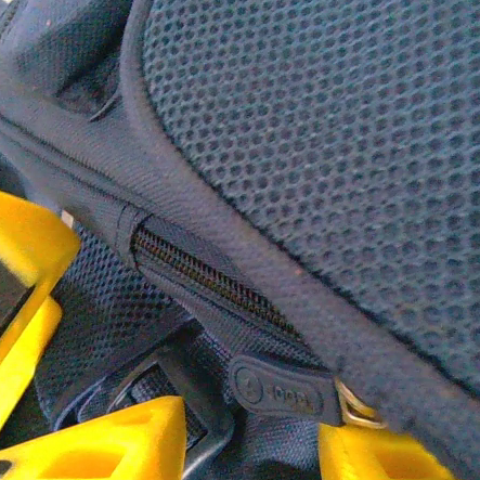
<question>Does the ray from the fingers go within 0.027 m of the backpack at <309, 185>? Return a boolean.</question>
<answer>false</answer>
